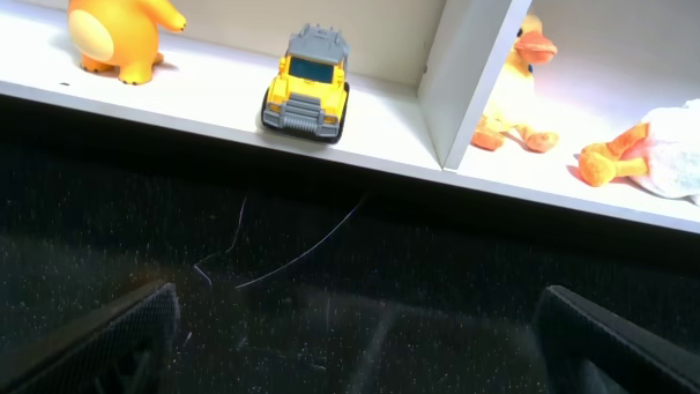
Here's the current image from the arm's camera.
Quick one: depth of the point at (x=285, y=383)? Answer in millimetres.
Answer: Roughly 230 mm.
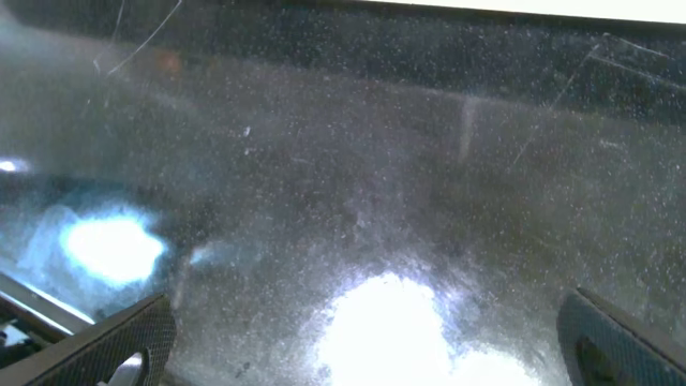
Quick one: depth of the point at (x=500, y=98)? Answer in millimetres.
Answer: Roughly 315 mm.
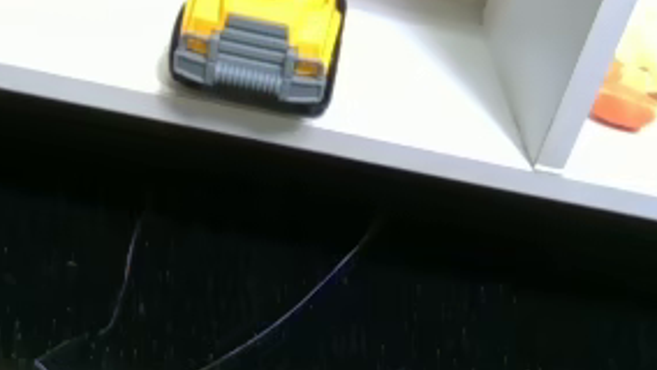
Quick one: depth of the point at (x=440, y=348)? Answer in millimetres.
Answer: Roughly 346 mm.
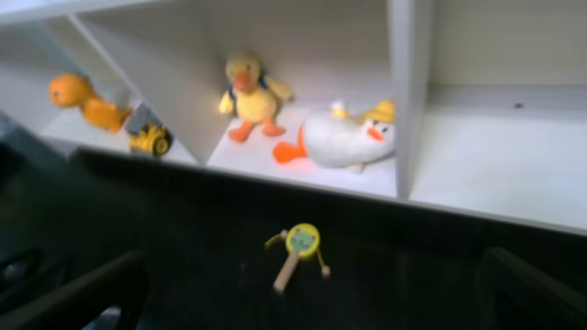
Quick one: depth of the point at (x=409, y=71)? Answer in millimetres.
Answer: Roughly 226 mm.
